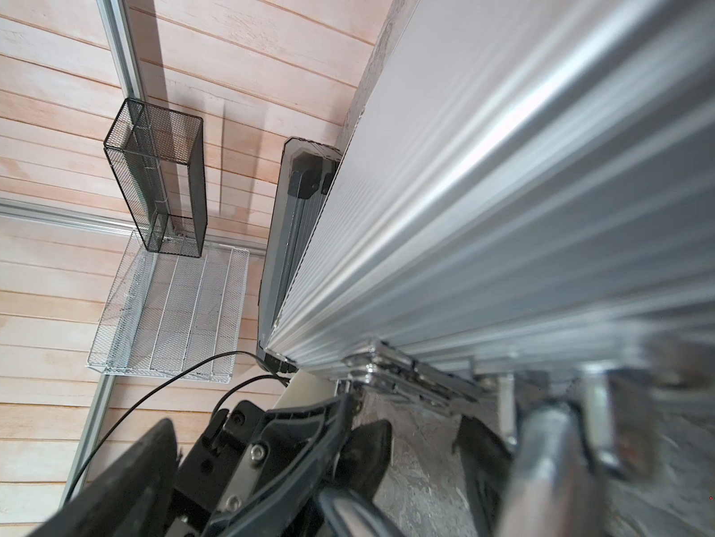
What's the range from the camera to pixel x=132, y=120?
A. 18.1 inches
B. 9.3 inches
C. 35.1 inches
A
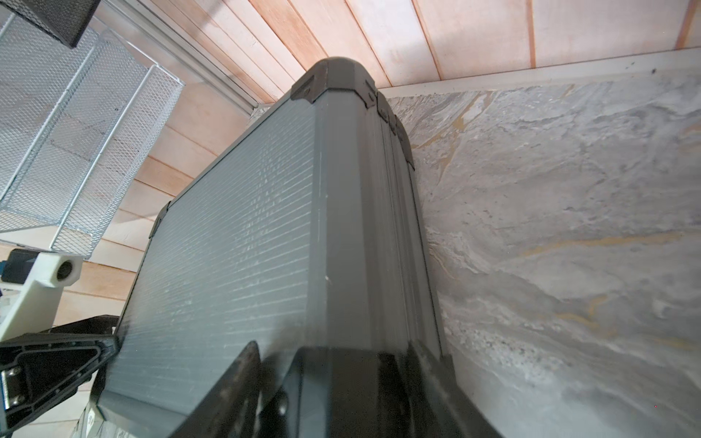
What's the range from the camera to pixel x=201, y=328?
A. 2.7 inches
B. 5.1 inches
B
